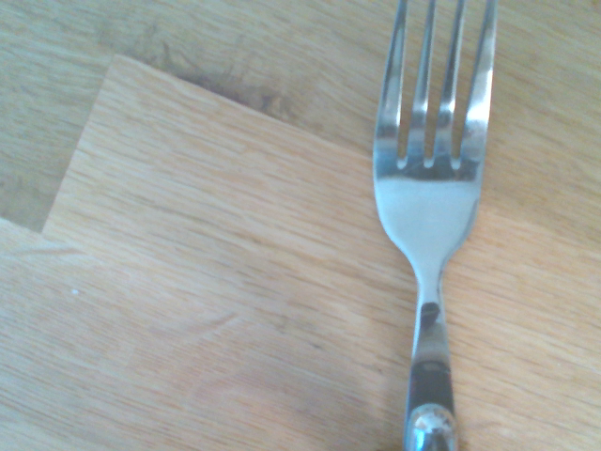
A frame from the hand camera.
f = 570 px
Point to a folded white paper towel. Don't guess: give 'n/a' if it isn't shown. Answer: n/a
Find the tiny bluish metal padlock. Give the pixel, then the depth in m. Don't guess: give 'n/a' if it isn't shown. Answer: n/a
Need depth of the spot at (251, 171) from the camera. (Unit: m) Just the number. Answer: 0.141
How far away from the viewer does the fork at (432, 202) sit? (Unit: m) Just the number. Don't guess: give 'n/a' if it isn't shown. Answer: 0.138
